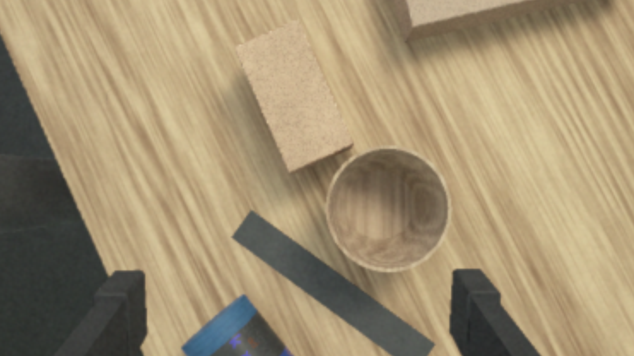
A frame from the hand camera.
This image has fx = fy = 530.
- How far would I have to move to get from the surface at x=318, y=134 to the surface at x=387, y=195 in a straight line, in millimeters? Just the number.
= 83
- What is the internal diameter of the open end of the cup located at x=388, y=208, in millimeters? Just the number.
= 78
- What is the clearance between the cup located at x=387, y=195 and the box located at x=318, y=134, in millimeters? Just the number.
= 9
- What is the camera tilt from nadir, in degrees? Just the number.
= 1
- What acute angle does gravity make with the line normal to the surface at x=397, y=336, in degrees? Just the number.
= 0
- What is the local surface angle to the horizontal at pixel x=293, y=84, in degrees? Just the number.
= 0
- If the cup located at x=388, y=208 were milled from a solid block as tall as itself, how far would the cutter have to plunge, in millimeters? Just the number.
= 60
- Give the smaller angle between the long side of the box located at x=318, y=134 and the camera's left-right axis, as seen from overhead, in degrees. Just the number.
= 66
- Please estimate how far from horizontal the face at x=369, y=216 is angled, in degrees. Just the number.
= 0
